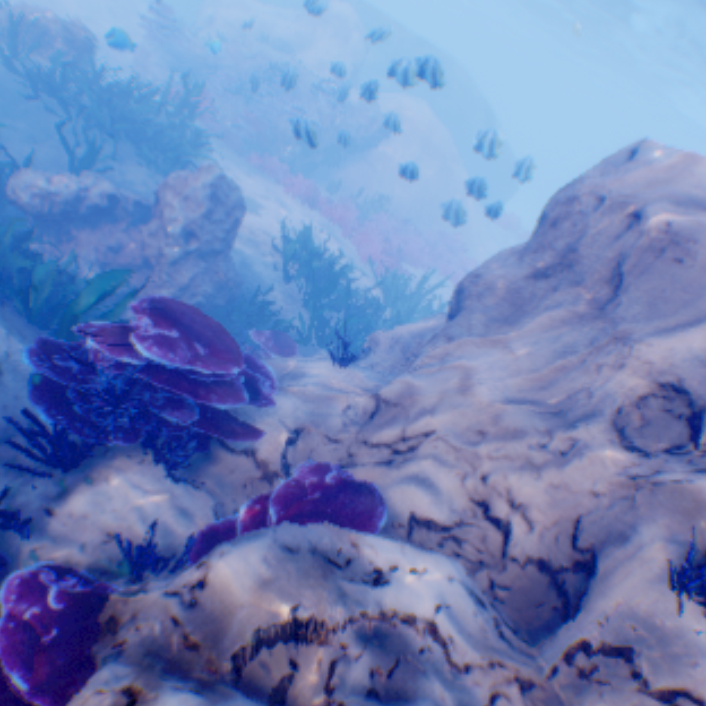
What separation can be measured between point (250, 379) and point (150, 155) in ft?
32.9

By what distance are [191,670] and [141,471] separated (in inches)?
95.0

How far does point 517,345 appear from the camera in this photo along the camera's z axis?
6.94 meters

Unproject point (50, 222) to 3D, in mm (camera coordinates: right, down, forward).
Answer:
(-4720, -2013, 11130)

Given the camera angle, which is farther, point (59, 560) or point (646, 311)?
point (646, 311)

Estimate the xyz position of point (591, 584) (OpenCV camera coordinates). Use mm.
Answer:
(1432, 1405, 4407)

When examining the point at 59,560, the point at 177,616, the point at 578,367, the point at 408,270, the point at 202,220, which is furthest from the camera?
the point at 408,270

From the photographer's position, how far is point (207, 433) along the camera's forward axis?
621cm

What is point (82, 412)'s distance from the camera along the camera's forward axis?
5.44m

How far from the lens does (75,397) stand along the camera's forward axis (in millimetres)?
5557

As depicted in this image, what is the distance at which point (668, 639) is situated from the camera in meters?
3.96

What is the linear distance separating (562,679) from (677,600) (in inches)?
32.5

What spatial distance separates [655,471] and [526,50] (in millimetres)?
80975

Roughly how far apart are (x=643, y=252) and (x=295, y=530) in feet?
14.4

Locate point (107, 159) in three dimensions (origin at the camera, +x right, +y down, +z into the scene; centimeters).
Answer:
(-467, -364, 1358)

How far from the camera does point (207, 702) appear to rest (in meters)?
2.88

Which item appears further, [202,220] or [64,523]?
[202,220]

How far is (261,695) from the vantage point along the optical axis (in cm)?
337

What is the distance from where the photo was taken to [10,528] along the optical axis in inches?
190

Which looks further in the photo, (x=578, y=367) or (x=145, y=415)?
(x=578, y=367)

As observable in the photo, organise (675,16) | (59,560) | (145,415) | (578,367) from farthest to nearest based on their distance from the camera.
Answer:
(675,16) → (578,367) → (145,415) → (59,560)

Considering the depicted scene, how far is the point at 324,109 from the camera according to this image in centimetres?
2455

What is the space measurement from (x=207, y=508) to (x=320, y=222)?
14671 mm
